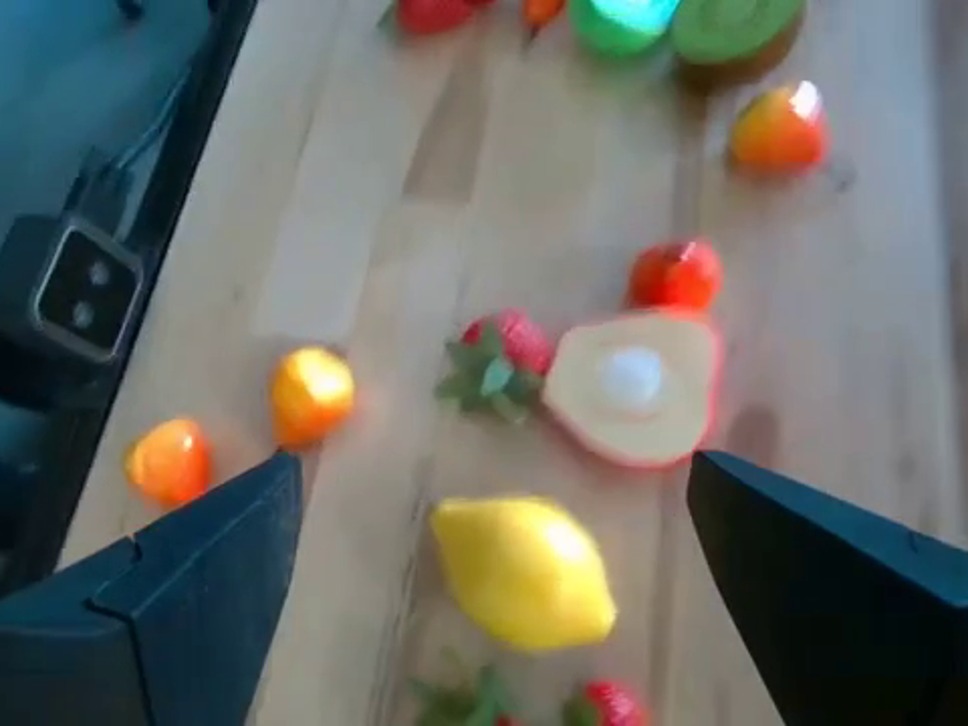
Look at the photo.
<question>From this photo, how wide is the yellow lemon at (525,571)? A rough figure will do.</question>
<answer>0.05 m</answer>
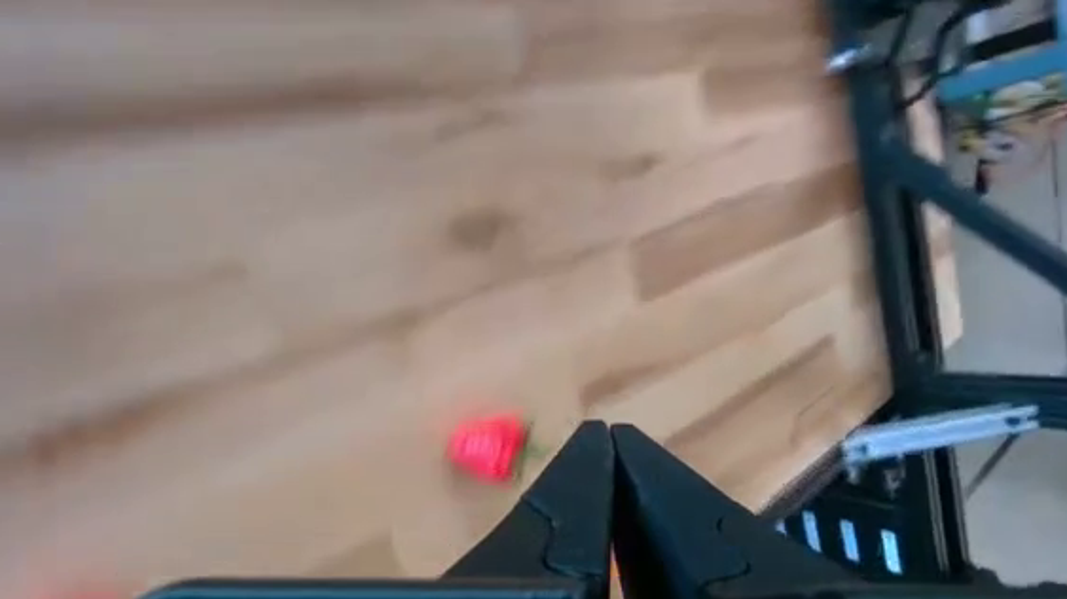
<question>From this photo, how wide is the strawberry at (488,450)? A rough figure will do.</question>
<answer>0.03 m</answer>
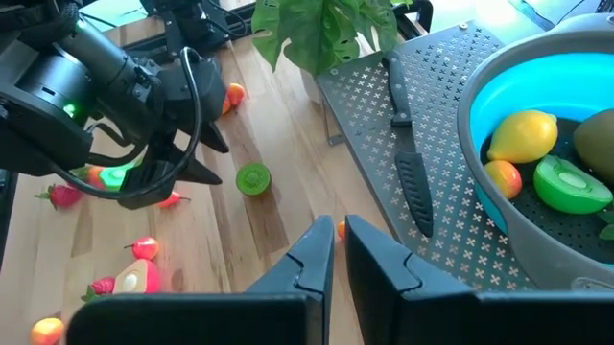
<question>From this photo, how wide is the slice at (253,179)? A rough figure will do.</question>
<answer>0.05 m</answer>
